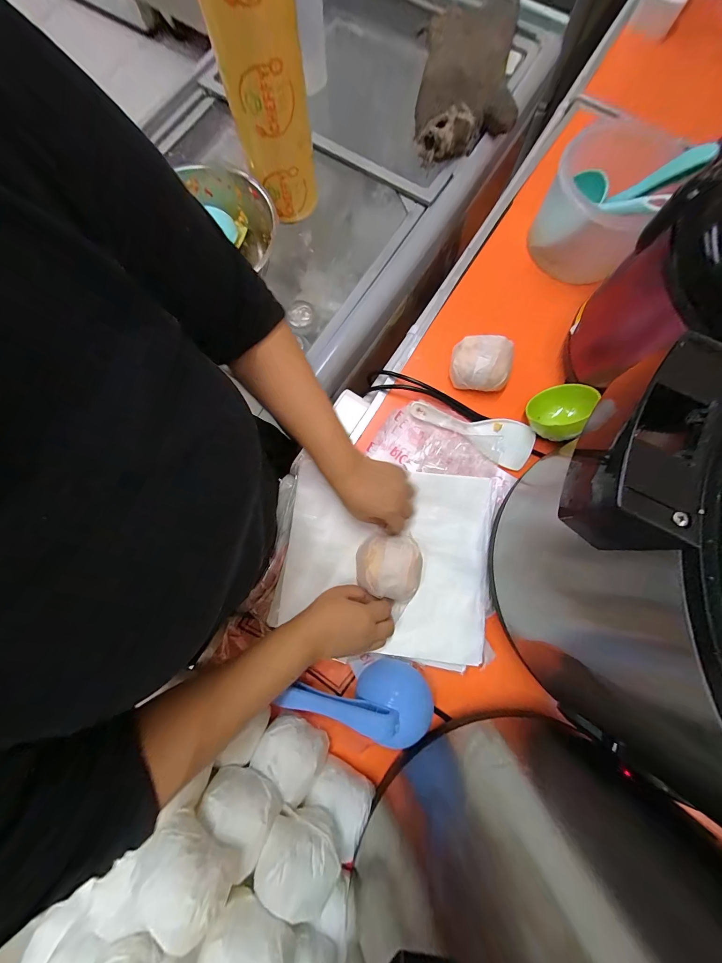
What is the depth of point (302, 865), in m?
0.304
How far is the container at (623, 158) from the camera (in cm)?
48.7
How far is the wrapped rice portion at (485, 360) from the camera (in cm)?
47.8
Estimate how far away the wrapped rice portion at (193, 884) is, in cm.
29.5
